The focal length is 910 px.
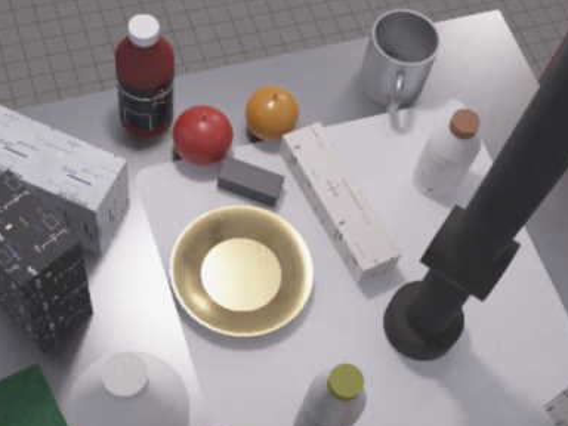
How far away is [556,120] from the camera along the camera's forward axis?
581 mm

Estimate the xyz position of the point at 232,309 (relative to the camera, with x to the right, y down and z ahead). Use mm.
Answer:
(-53, 101, 945)

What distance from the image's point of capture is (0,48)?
6.100 ft

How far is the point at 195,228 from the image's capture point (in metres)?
0.97

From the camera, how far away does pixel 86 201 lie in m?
0.88

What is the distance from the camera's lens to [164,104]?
998 mm

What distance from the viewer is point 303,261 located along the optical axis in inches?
38.15

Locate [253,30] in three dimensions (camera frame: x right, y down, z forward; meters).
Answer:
(-0.065, -0.388, 1.956)

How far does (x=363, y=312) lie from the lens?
3.167 feet

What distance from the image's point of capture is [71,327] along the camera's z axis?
910mm

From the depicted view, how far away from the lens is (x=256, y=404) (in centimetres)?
90.4

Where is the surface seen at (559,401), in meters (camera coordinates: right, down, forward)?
(0.277, 0.189, 0.905)

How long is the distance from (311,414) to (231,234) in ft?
0.83
